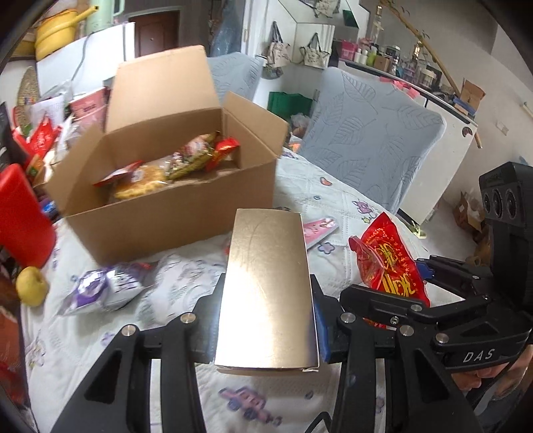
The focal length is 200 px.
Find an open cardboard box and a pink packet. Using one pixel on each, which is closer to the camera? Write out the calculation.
Open cardboard box: at (167, 207), depth ≈ 17.1 cm
Pink packet: at (318, 230), depth ≈ 25.5 cm
Compare the depths: 17.1 < 25.5
Closer: open cardboard box
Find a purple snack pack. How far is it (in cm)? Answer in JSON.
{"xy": [103, 290], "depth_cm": 14.1}
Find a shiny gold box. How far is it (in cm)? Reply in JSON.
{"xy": [268, 286], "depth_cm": 9.6}
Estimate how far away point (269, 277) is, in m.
0.100
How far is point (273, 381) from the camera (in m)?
0.131
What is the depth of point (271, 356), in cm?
7.1
